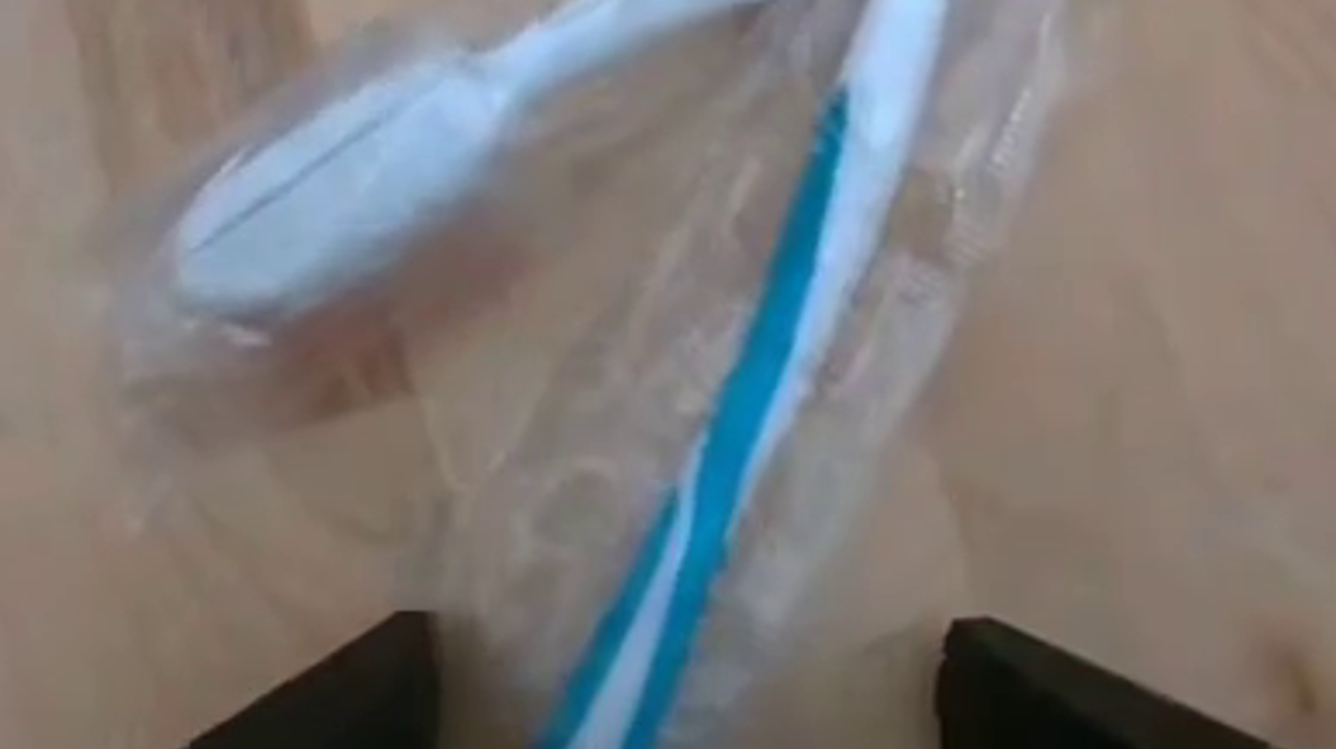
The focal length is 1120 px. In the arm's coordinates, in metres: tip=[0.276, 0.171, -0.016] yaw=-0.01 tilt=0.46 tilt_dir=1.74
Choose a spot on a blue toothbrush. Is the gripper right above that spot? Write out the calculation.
Blue toothbrush: pixel (723, 460)
Spot straight below the gripper: (678, 656)
Offset right in the picture ≈ 0.003 m
Offset up in the picture ≈ 0.016 m
Picture right, in the arm's axes = (cos(yaw), sin(yaw)) = (cos(-0.01), sin(-0.01)) = (1.000, -0.010)
Picture up, in the arm's axes = (-sin(yaw), cos(yaw)) = (0.010, 1.000)
Move = offset right × picture right + offset up × picture up = 0.003 × (1.000, -0.010) + 0.016 × (0.010, 1.000) = (0.003, 0.016) m
New position = tip + move = (0.276, 0.171) + (0.003, 0.016) = (0.279, 0.187) m
Length of the move = √(0.003² + 0.016²) = 0.016 m
Lined up (within 0.02 m)? 0.016 < 0.02, so yes
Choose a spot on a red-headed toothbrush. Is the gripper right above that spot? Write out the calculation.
Red-headed toothbrush: pixel (498, 81)
Spot straight below the gripper: (678, 656)
Offset right in the picture ≈ -0.013 m
Offset up in the picture ≈ 0.044 m
Picture right, in the arm's axes = (cos(yaw), sin(yaw)) = (cos(-0.01), sin(-0.01)) = (1.000, -0.010)
Picture up, in the arm's axes = (-sin(yaw), cos(yaw)) = (0.010, 1.000)
Move = offset right × picture right + offset up × picture up = -0.013 × (1.000, -0.010) + 0.044 × (0.010, 1.000) = (-0.013, 0.044) m
New position = tip + move = (0.276, 0.171) + (-0.013, 0.044) = (0.263, 0.215) m
Length of the move = √((-0.013)² + 0.044²) = 0.046 m
Lined up (within 0.02 m)? 0.046 ≥ 0.02, so no
